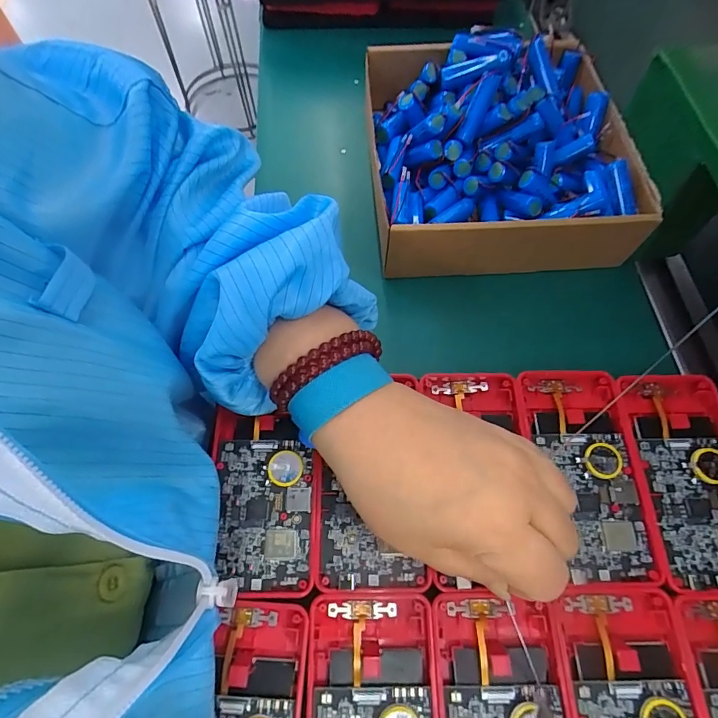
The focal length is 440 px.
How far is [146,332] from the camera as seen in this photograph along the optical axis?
19.9cm

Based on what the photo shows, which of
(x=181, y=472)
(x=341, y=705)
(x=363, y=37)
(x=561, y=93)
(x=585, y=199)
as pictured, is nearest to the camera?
(x=181, y=472)

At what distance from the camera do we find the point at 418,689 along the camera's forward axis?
0.703ft

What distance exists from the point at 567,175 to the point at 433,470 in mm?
280

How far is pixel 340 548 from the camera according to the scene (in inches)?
9.57

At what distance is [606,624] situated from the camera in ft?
0.744

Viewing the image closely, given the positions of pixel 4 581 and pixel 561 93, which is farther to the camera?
pixel 561 93

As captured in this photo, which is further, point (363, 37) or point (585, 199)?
point (363, 37)

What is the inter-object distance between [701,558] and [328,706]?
8.33 inches

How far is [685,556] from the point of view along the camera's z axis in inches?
9.55

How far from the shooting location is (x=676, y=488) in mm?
256

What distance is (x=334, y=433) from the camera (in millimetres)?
199

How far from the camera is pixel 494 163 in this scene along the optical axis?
33.8cm

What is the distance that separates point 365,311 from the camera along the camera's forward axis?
0.248 m

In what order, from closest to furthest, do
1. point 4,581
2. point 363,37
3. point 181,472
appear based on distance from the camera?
point 4,581 → point 181,472 → point 363,37

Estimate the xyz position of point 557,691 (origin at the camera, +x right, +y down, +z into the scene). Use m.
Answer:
(0.095, 0.160, 0.213)

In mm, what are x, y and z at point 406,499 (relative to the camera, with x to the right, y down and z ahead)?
(20, 58, 183)

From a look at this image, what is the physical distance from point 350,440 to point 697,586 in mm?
207

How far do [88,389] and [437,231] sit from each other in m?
0.222

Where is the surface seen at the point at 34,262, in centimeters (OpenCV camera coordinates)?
(-12.2, -3.6, 16.6)

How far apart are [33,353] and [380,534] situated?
0.154 m

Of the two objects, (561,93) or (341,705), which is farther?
(561,93)
